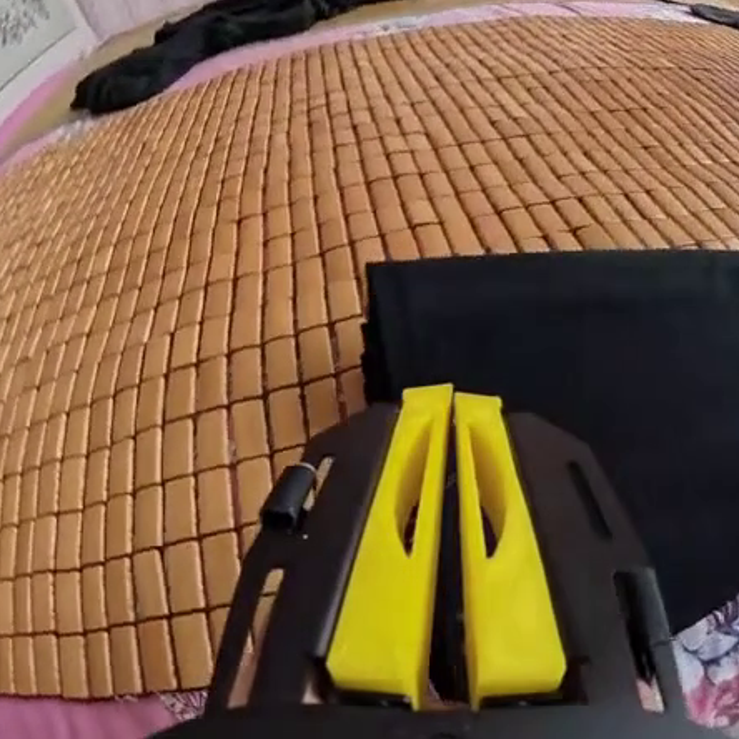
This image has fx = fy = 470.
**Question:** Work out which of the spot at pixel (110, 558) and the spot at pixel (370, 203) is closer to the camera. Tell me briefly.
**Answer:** That's the spot at pixel (110, 558).

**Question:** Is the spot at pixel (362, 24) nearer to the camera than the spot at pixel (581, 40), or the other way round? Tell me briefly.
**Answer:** The spot at pixel (581, 40) is in front.

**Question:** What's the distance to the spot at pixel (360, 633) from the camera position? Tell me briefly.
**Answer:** Estimated at 2.6 inches.

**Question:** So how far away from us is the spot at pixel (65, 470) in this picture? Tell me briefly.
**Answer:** Roughly 13.7 inches from the viewpoint.

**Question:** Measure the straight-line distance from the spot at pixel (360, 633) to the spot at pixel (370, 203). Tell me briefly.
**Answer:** approx 16.7 inches

